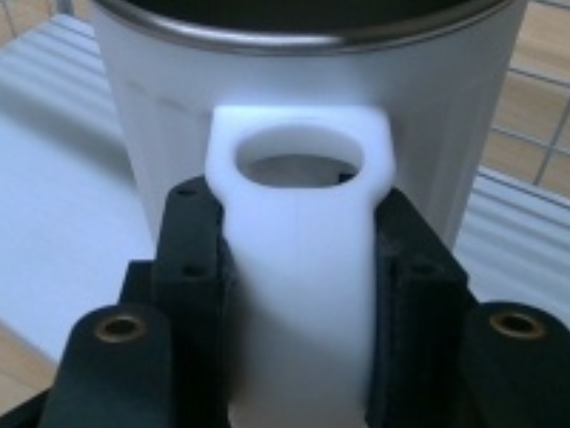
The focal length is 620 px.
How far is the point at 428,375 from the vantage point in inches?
2.96

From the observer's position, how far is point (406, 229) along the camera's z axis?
7.9 cm

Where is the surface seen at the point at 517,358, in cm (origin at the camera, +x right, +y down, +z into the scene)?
(2.3, 1.4, 6.5)

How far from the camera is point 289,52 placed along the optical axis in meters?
0.08

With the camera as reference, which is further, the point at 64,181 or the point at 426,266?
the point at 64,181

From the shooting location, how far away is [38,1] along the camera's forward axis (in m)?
0.37

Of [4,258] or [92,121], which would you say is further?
[92,121]

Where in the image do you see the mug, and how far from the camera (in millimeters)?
(309, 52), 83 millimeters

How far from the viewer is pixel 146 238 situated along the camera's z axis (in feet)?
0.71

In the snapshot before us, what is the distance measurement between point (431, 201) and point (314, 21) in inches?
3.15

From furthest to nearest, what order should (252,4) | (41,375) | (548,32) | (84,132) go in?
(548,32) → (84,132) → (41,375) → (252,4)

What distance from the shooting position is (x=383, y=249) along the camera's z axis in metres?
0.08

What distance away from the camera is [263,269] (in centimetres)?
7.4

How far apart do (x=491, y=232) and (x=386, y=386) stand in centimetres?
16.2

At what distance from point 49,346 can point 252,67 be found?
5.43 inches

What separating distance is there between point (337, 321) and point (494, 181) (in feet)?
0.61

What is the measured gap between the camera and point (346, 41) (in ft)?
0.27

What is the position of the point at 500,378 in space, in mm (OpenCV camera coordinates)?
(20, 16, 62)
